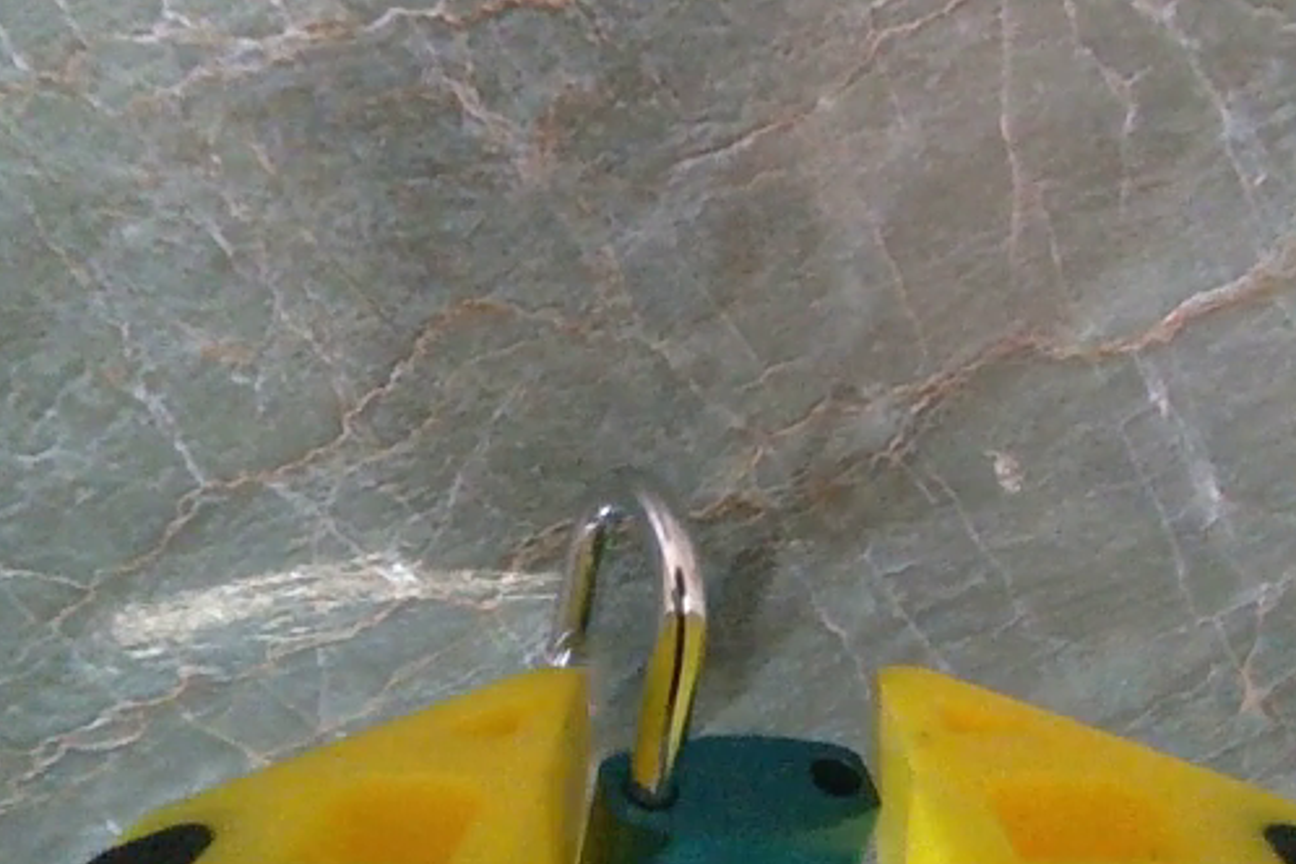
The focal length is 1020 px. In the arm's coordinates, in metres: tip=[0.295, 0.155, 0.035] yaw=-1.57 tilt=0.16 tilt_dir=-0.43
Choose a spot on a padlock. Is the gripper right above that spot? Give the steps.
Padlock: pixel (722, 841)
Going straight down, the gripper lands at: (723, 597)
Offset right in the image ≈ -0.001 m
Offset up in the image ≈ -0.007 m
Image right, in the arm's axes = (cos(yaw), sin(yaw)) = (cos(-1.57), sin(-1.57)) = (0.001, -1.000)
Image up, in the arm's axes = (-sin(yaw), cos(yaw)) = (1.000, 0.001)
Move = offset right × image right + offset up × image up = -0.001 × (0.001, -1.000) + (-0.007) × (1.000, 0.001) = (-0.007, 0.001) m
Goal = tip + move = (0.295, 0.155) + (-0.007, 0.001) = (0.288, 0.156) m
Length of the move = √((-0.007)² + 0.001²) = 0.007 m
Lined up (within 0.02 m)? 0.007 < 0.02, so yes
